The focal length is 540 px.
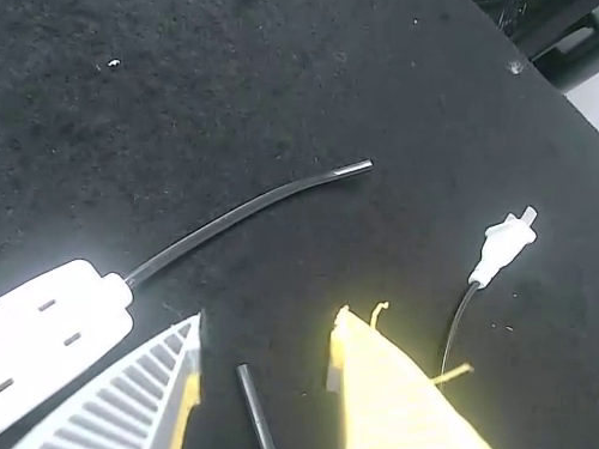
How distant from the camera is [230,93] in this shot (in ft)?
0.715

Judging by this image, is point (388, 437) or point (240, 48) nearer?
point (388, 437)

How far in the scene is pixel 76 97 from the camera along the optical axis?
0.594ft

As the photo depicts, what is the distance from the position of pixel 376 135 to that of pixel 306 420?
133 millimetres

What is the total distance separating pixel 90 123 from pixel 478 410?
20.1cm

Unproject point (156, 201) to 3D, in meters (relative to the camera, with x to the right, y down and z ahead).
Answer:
(-0.050, -0.008, 0.186)

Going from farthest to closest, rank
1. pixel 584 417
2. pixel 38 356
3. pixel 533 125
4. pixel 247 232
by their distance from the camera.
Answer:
pixel 533 125
pixel 584 417
pixel 247 232
pixel 38 356

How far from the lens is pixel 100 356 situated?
0.483ft

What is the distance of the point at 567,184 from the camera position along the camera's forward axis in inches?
13.59

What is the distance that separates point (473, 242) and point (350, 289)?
0.087 m

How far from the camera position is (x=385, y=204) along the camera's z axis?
0.840ft

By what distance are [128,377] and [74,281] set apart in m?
0.064

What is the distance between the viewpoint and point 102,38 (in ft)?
0.634

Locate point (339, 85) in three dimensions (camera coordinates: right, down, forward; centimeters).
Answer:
(1.8, -6.4, 25.5)

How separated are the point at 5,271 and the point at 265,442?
10.1cm

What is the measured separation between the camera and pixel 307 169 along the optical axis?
0.750 ft

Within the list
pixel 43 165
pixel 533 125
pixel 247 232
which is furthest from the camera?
pixel 533 125

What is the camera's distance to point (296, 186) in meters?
0.222

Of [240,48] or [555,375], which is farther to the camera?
[555,375]

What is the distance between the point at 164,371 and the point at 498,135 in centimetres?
26.9

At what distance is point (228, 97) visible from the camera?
217mm

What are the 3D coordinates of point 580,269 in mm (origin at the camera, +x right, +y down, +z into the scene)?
(160, 26, 326)

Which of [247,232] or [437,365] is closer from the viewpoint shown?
[247,232]
